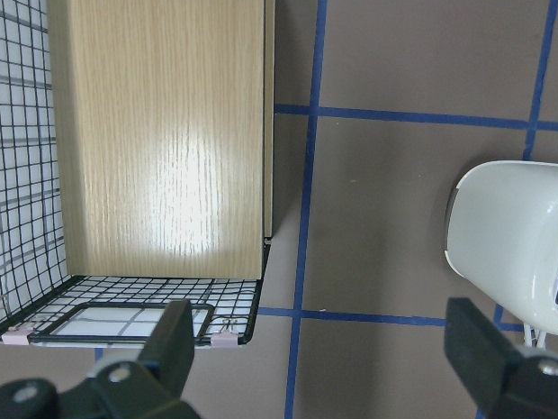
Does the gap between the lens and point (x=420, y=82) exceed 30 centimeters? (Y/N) Y
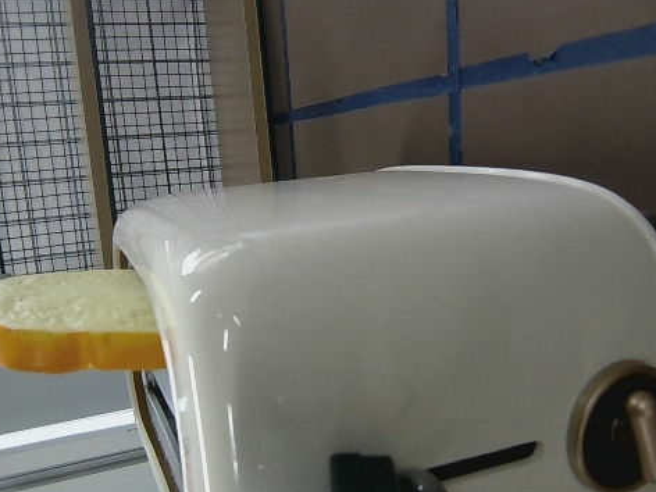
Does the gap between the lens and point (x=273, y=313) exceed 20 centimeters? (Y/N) N
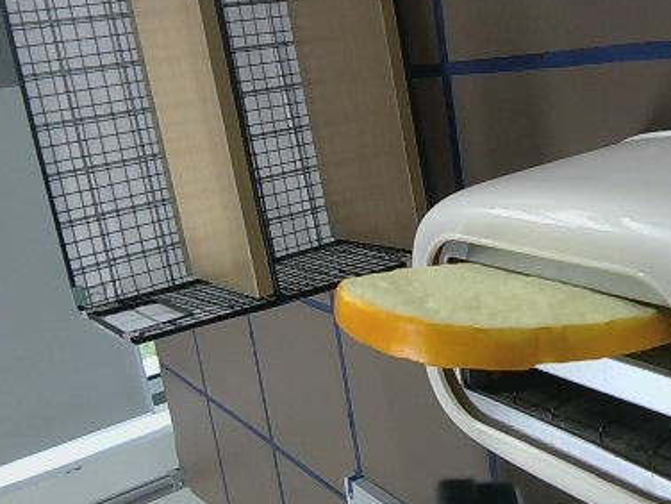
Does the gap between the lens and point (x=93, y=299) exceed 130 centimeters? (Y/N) N
